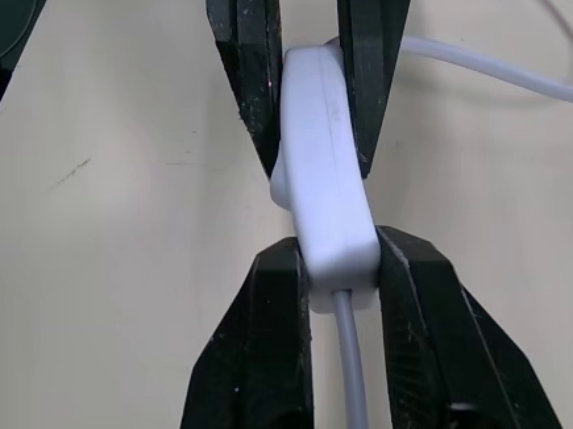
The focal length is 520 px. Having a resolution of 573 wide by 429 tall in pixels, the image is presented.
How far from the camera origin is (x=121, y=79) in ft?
0.752

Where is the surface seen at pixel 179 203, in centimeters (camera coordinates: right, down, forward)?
(-4.1, -0.4, 19.8)

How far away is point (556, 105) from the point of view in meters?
0.223

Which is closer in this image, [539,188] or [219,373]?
[219,373]

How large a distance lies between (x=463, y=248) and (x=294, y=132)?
0.117 m

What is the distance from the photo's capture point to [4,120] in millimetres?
218

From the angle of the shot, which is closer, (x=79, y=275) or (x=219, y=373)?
(x=219, y=373)

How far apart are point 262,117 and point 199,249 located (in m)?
0.094

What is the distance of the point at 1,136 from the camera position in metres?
0.214

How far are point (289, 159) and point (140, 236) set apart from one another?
113mm

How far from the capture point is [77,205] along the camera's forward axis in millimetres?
197

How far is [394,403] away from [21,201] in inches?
6.78

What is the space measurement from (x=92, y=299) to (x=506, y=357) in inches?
5.79

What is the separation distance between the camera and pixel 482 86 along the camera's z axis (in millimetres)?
227

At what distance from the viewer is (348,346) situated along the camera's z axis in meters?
0.089

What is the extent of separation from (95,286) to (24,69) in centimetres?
11.8

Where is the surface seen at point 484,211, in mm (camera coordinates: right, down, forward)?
(75, -1, 198)

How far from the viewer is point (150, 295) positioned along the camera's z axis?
0.589ft

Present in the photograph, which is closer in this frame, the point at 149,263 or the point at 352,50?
the point at 352,50

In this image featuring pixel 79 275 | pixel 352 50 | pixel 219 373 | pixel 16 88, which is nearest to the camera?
pixel 219 373

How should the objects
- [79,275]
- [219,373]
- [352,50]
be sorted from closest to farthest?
[219,373], [352,50], [79,275]

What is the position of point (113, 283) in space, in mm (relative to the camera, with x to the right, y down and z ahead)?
(-60, 24, 182)

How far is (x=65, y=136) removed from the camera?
8.44 inches
